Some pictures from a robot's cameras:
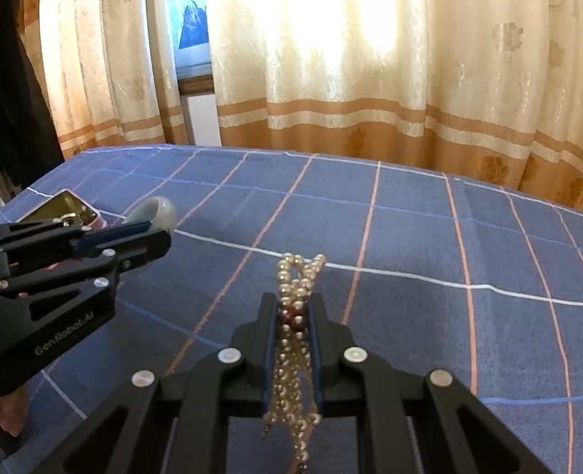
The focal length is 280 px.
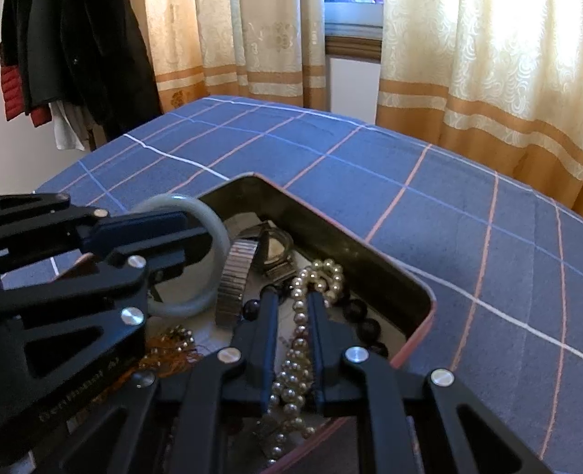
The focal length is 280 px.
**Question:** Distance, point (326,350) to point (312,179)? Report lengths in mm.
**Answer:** approx 201 millimeters

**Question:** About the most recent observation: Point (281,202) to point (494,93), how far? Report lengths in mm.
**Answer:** Approximately 561 millimeters.

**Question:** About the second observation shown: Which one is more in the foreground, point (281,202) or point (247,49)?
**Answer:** Point (281,202) is in front.

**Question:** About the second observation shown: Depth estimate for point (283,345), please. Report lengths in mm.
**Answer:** Maybe 147 millimeters.

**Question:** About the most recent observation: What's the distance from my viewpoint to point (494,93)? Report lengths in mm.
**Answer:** The depth is 414 millimeters.

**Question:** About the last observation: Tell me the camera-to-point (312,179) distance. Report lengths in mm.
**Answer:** Close to 258 millimeters.

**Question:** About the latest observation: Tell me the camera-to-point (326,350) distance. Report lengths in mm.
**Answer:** 77 millimeters from the camera.

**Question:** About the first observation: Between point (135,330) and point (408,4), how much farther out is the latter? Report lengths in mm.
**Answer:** 238 millimeters farther.

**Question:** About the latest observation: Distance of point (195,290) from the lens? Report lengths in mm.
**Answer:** It's about 174 millimeters away.

